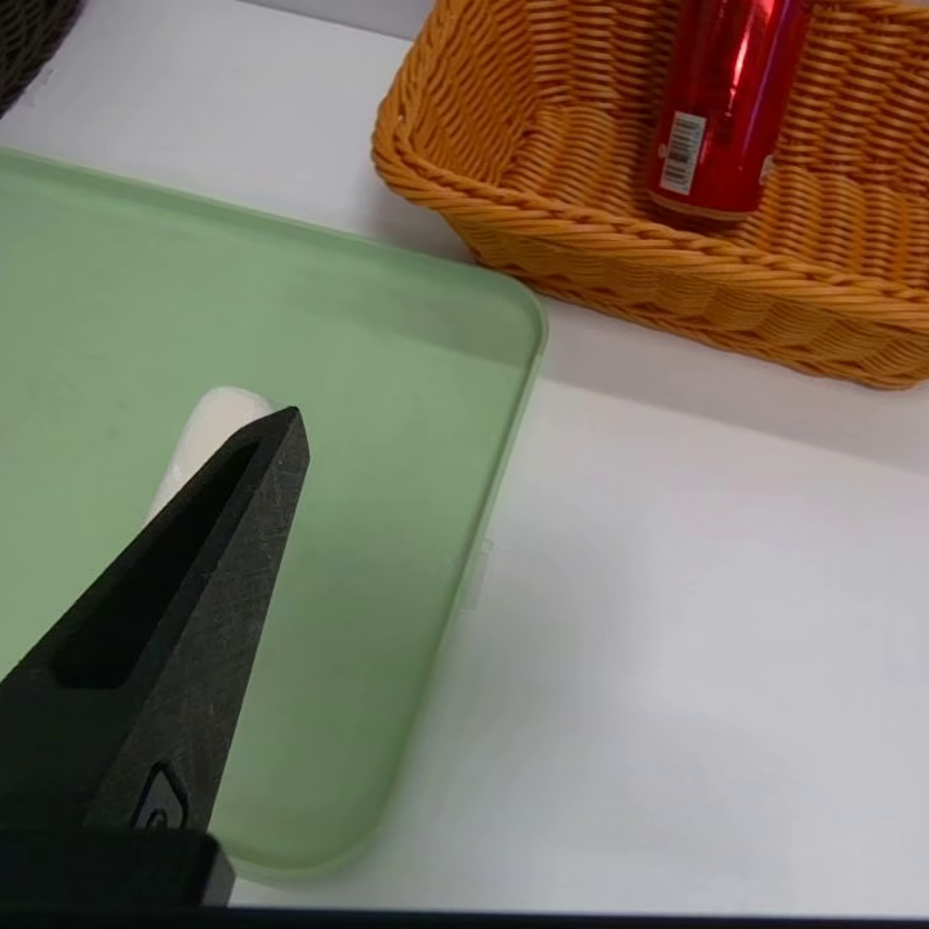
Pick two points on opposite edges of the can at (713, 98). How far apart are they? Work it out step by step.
Real span ≈ 5.5 cm
Opposite edges: (666, 86), (783, 117)
Apparent span = √((783 − 666)² + (117 − 86)²) = 121 px
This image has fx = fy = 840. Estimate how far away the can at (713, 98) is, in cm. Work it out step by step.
Depth = focal length × real span ÷ apparent span = 840 × 5.5 ÷ 121 = 38.2 cm
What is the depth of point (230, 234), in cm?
41.3
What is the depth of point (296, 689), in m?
0.311
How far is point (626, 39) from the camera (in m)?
0.437
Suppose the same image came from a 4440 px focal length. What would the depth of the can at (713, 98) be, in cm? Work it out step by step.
Depth = focal length × real span ÷ apparent span = 4440 × 5.5 ÷ 121 = 201.8 cm
